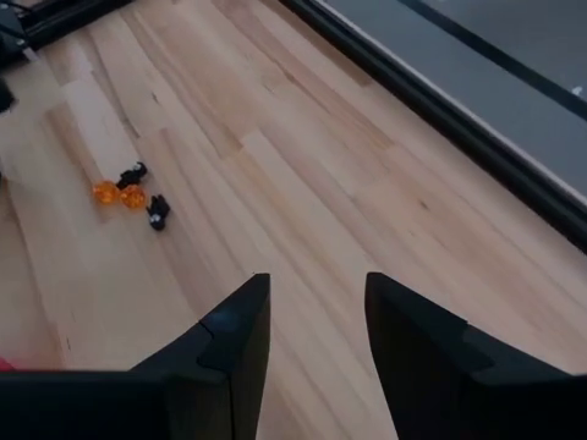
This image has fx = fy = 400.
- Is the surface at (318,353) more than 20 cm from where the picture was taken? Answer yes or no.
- yes
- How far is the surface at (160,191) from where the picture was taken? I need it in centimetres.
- Its depth is about 39.0 cm.
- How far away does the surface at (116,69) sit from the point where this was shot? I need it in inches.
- Estimated at 19.5 in.
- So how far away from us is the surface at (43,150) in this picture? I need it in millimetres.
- Somewhere near 438 mm.
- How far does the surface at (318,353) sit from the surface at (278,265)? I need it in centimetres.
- I'd say 7.9 cm.
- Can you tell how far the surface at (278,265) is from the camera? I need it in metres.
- About 0.336 m from the camera.
